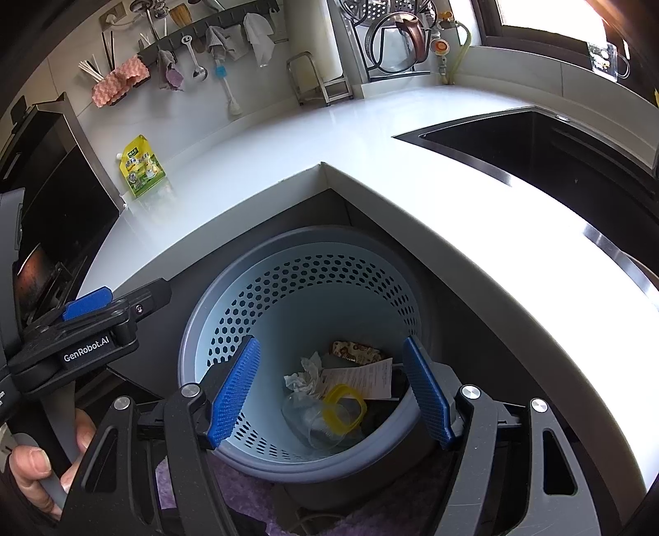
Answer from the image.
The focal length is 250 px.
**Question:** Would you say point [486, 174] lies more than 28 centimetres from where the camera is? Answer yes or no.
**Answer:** no

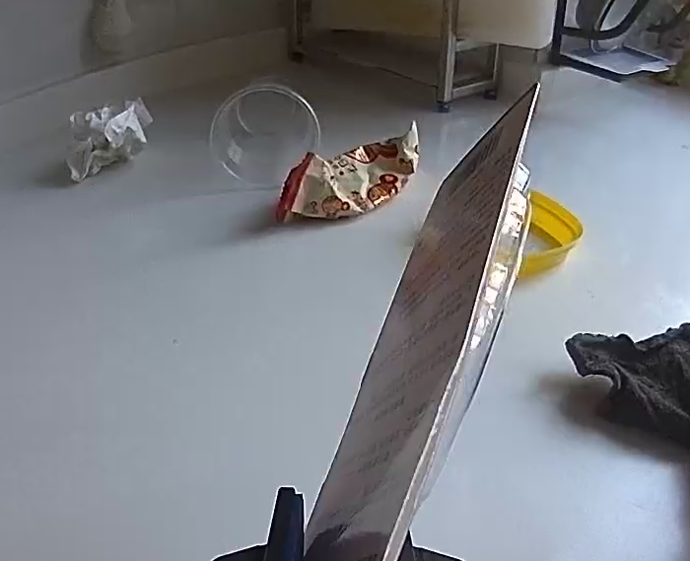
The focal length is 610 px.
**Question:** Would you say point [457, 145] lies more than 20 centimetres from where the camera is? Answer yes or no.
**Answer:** yes

